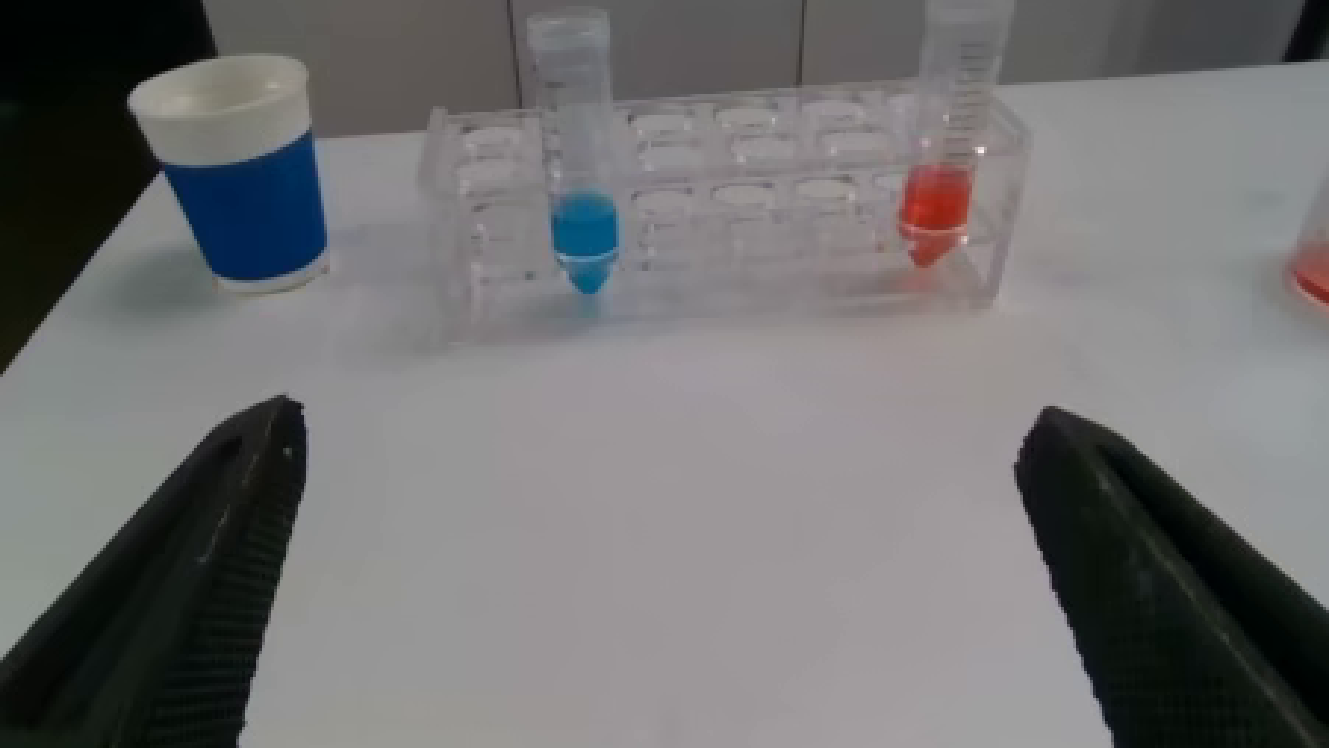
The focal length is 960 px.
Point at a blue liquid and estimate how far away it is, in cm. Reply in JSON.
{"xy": [584, 234], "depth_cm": 39.4}
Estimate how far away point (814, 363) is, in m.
0.39
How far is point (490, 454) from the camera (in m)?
0.36
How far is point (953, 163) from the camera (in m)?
0.38
